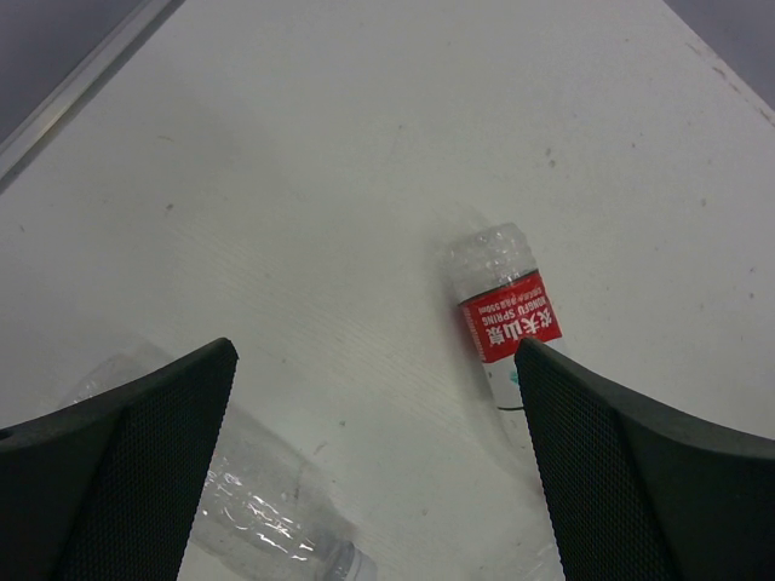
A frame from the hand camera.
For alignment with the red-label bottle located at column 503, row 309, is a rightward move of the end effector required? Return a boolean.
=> True
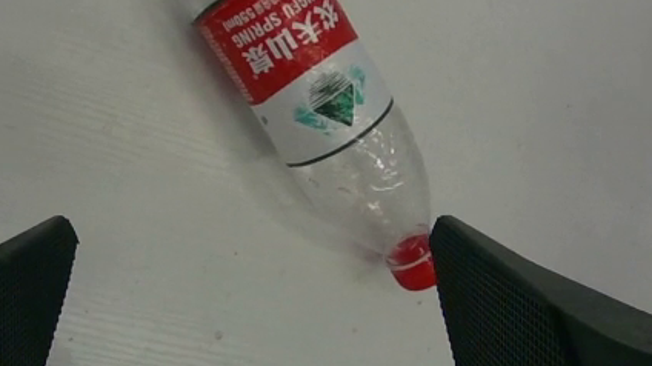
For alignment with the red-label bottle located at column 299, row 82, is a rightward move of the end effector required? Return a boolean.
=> True
